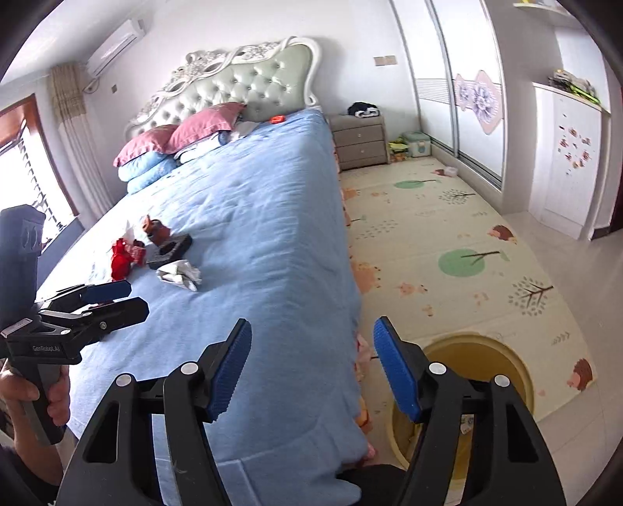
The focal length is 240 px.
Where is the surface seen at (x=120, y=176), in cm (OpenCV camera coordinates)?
(-170.8, -77.5, 155.1)

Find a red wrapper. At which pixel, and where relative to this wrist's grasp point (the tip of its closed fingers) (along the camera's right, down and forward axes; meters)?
(123, 259), offset (-0.355, -0.041, 0.222)

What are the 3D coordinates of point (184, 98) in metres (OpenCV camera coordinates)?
(-1.155, -1.507, 1.593)

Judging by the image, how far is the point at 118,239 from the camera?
388 mm

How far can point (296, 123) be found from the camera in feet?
3.91

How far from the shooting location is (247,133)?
153.6 centimetres

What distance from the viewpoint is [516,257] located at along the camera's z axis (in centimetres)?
74.4

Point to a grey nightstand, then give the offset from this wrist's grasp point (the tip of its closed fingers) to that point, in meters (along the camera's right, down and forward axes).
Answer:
(362, 142), offset (0.398, -0.947, 1.506)

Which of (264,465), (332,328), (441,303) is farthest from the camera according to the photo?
(441,303)

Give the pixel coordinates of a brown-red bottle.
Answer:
(156, 232)

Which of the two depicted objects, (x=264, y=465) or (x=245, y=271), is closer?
(x=264, y=465)

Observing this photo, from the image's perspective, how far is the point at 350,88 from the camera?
5.379 feet

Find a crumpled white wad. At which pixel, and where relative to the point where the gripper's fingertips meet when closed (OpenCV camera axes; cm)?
[180, 274], offset (-15.9, -2.1, 13.1)

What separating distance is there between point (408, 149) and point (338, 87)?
801 mm

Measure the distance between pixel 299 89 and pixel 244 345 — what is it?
2.05 metres

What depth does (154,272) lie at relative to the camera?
0.33m

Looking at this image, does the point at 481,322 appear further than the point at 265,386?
Yes

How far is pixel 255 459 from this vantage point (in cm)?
11.6

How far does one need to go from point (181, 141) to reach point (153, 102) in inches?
34.38

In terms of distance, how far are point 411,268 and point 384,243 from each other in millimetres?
201

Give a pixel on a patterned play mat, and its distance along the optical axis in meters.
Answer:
(448, 241), 0.932 meters

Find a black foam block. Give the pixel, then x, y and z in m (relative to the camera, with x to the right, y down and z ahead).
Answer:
[171,251], at (-0.215, -0.016, 0.329)

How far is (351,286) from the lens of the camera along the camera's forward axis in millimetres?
548
